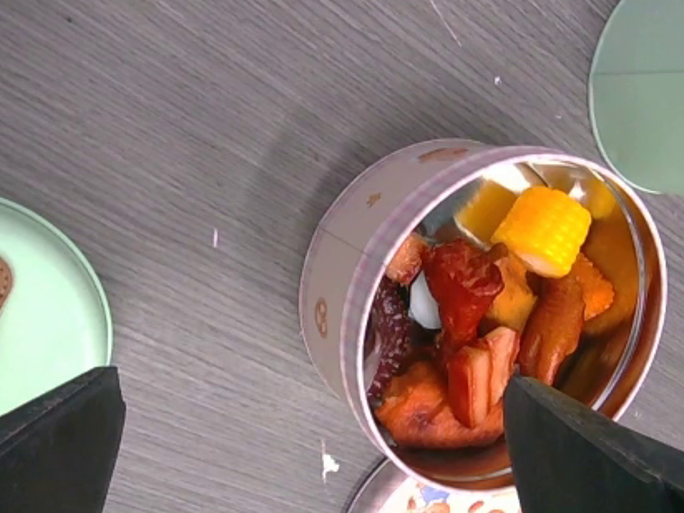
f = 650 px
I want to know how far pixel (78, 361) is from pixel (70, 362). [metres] I get 0.003 m.
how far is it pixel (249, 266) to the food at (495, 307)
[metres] I get 0.104 m.
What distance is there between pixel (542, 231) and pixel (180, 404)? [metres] 0.167 m or so.
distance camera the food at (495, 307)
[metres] Depth: 0.273 m.
